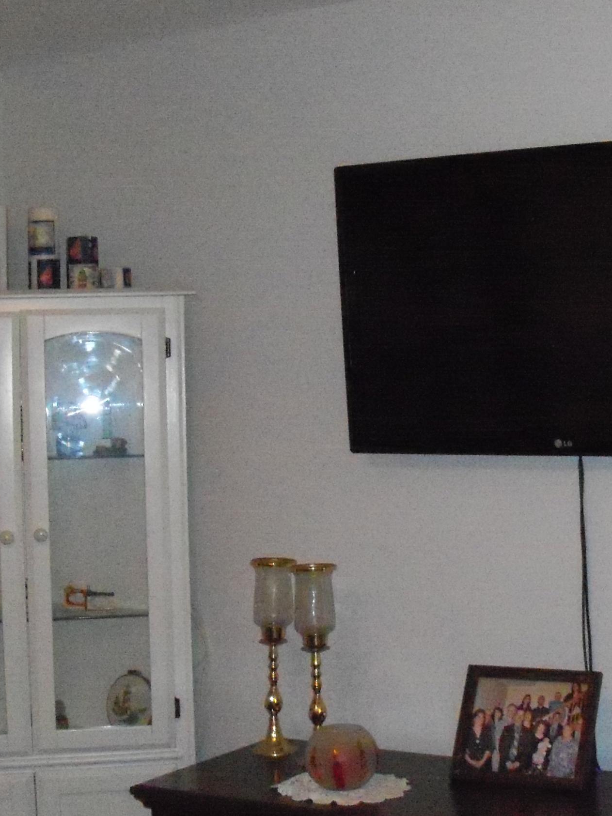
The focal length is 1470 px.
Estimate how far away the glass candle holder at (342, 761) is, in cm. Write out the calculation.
Endpoints: (306, 757), (377, 757)
Real span: about 14.2 cm
Span in pixels = 377 - 306 = 71 px
Depth = focal length * real span / span in pixels = 1470 * 14.2 / 71 = 294.0 cm
